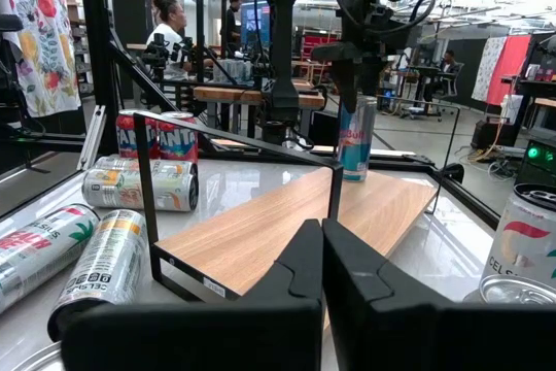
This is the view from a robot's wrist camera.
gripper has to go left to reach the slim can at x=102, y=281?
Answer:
yes
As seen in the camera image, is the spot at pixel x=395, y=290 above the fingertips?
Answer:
no
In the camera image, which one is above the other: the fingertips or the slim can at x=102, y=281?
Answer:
the fingertips
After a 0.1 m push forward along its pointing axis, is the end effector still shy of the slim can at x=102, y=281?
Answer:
yes
